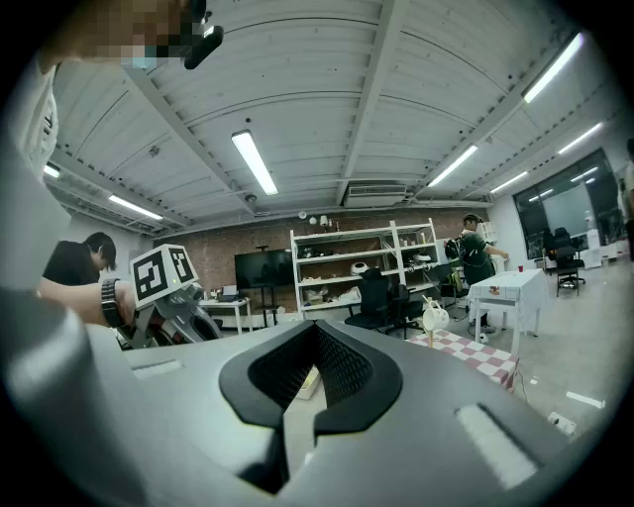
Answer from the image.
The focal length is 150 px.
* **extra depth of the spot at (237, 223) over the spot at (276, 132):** 1.74m
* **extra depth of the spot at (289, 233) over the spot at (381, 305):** 1.29m
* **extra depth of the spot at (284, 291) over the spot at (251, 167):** 1.52m
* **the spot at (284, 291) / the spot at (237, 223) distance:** 1.94m
